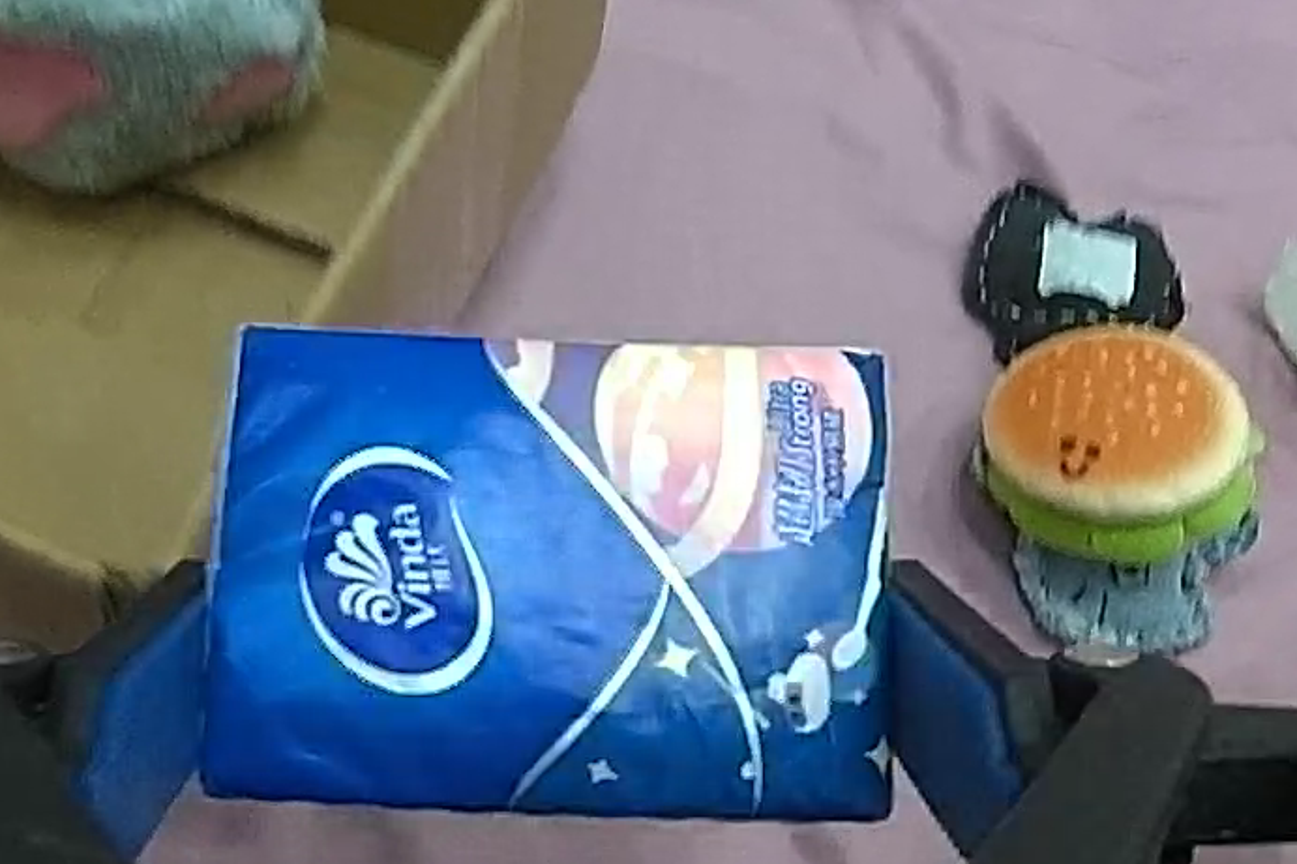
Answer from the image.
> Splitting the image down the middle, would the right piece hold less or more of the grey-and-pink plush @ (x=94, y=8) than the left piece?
Less
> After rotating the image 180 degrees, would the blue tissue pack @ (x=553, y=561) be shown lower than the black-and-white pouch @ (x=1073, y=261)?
No
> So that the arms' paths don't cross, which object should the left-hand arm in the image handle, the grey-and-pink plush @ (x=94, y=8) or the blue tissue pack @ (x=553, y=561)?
The grey-and-pink plush
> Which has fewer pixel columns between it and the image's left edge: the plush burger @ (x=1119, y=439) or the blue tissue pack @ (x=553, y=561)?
The blue tissue pack
